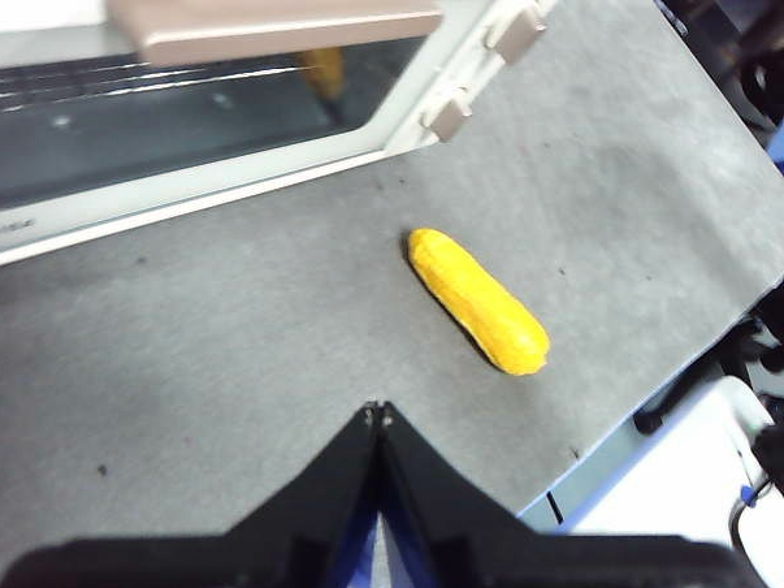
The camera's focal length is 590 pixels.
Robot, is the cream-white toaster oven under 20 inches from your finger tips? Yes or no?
yes

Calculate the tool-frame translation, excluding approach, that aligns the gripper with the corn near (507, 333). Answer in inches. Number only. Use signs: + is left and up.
[-3.6, -3.7]

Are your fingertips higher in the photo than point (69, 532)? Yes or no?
yes

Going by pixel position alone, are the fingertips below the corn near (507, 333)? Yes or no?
yes

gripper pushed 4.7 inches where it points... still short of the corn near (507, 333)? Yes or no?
yes

